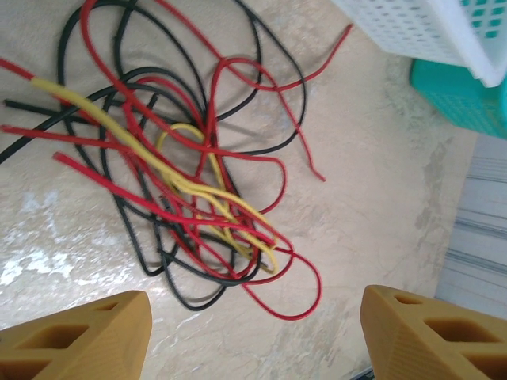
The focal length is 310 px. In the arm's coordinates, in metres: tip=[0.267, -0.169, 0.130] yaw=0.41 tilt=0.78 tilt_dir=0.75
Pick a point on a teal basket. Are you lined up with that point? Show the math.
Teal basket: pixel (474, 107)
Spot straight below the gripper: (116, 216)
Offset right in the picture ≈ 0.370 m
Offset up in the picture ≈ 0.069 m
Picture right, in the arm's axes = (cos(yaw), sin(yaw)) = (cos(0.41), sin(0.41)) = (0.917, 0.399)
Picture up, in the arm's axes = (-sin(yaw), cos(yaw)) = (-0.399, 0.917)
Move = offset right × picture right + offset up × picture up = 0.370 × (0.917, 0.399) + 0.069 × (-0.399, 0.917) = (0.312, 0.211) m
Target = tip + move = (0.267, -0.169) + (0.312, 0.211) = (0.579, 0.042) m
Distance to move = √(0.312² + 0.211²) = 0.377 m
Lined up (within 0.02 m)? 0.377 ≥ 0.02, so no
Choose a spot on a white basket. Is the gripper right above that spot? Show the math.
White basket: pixel (453, 32)
Spot straight below the gripper: (116, 216)
Offset right in the picture ≈ 0.173 m
Offset up in the picture ≈ 0.107 m
Picture right, in the arm's axes = (cos(yaw), sin(yaw)) = (cos(0.41), sin(0.41)) = (0.917, 0.399)
Picture up, in the arm's axes = (-sin(yaw), cos(yaw)) = (-0.399, 0.917)
Move = offset right × picture right + offset up × picture up = 0.173 × (0.917, 0.399) + 0.107 × (-0.399, 0.917) = (0.116, 0.167) m
Target = tip + move = (0.267, -0.169) + (0.116, 0.167) = (0.383, -0.002) m
Distance to move = √(0.116² + 0.167²) = 0.203 m
Lined up (within 0.02 m)? 0.203 ≥ 0.02, so no
